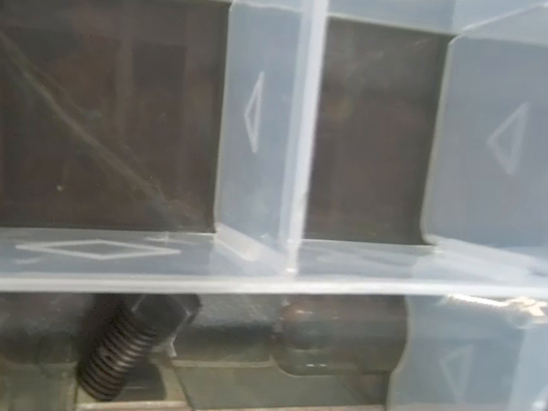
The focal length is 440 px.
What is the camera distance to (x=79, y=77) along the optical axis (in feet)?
0.399

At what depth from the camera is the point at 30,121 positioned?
0.384 ft

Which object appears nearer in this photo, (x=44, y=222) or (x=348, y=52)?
(x=44, y=222)

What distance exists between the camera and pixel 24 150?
117 millimetres

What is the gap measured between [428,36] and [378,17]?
0.025 meters

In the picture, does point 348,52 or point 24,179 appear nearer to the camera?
point 24,179

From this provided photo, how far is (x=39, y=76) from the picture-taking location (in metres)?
0.117

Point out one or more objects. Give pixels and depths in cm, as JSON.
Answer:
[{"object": "black screw", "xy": [122, 350], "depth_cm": 11.6}]

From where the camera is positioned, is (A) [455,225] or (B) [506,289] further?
(A) [455,225]

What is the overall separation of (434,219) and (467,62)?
1.78 inches

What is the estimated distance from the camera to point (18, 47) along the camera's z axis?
0.375 ft

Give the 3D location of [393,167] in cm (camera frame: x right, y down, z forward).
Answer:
(3.7, -1.1, 16.4)

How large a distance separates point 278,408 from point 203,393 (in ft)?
0.094

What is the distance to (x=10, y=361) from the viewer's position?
0.119 m

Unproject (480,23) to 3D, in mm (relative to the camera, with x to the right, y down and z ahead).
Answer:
(55, -47, 150)

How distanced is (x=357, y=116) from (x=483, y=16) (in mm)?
38

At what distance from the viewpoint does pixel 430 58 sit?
164 millimetres

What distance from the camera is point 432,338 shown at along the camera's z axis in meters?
0.157
